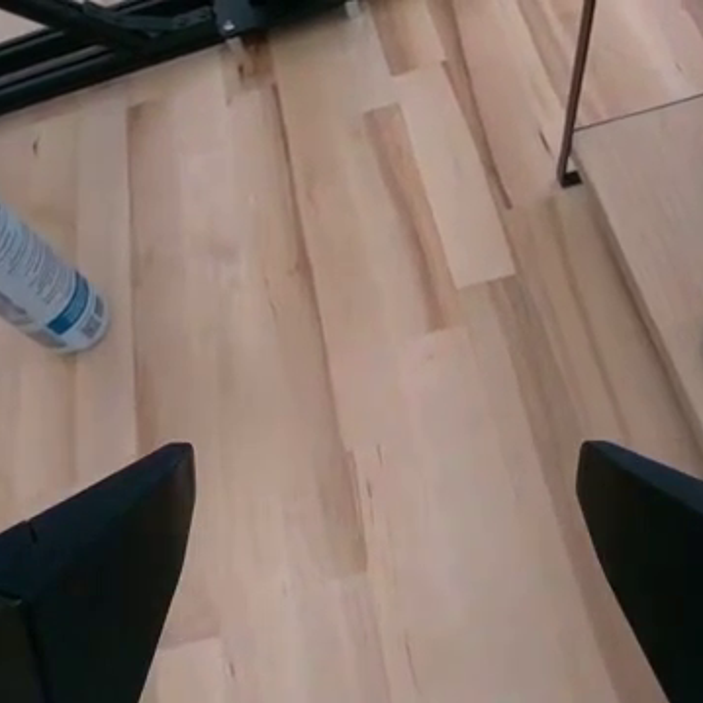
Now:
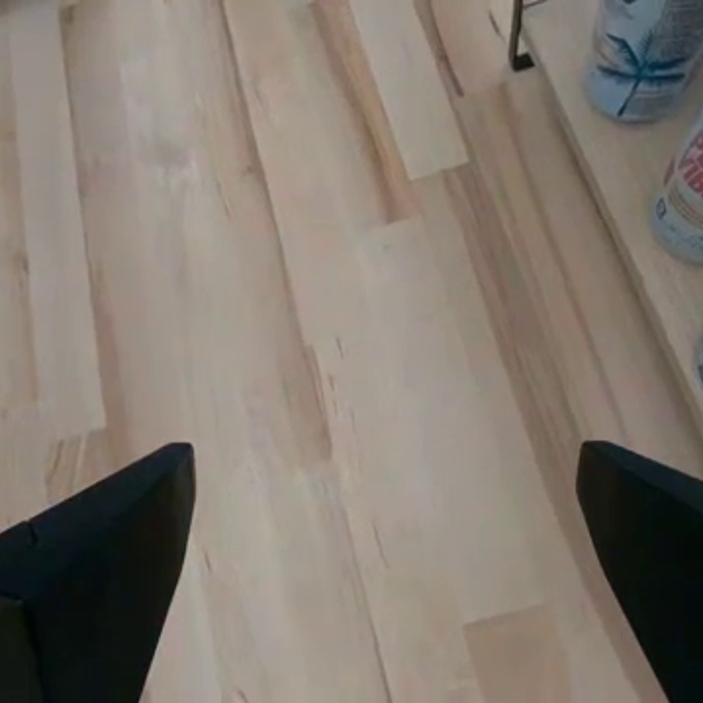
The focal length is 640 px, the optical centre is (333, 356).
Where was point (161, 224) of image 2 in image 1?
[209, 317]
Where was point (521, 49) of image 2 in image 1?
[570, 168]
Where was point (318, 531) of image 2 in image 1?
[348, 648]
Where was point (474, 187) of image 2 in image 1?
[521, 299]
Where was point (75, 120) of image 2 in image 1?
[134, 212]
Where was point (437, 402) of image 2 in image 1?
[477, 519]
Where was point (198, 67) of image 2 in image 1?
[255, 168]
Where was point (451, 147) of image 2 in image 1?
[498, 259]
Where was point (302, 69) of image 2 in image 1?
[354, 175]
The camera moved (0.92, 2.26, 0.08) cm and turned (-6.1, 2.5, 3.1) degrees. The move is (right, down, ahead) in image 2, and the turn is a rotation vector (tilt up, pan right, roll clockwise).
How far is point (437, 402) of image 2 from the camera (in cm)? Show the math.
Match in image 1: (477, 519)
Lens distortion: small
With the camera's turn undone = (477, 519) rotated by (6.1, -2.5, -3.1) degrees = (452, 440)
Disparity in y = 440 - 402 = 38 px
Pixels from centre = 440 - 356 = 84 px
Depth = (focal length * move down - pixels from centre * move ahead) / disparity = (640 * 2.26 - 84 * 0.08) / 38 = (1446.4 - 6.72) / 38 = 1439.68 / 38 = 37.9 cm
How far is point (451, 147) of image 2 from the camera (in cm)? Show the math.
Match in image 1: (498, 259)
Lens distortion: small
With the camera's turn undone = (498, 259) rotated by (6.1, -2.5, -3.1) degrees = (465, 181)
Disparity in y = 181 - 147 = 34 px
Pixels from centre = 181 - 356 = -175 px
Depth = (focal length * move down - pixels from centre * move ahead) / disparity = (640 * 2.26 - (-175) * 0.08) / 34 = (1446.4 - (-14)) / 34 = 1460.4 / 34 = 43.0 cm
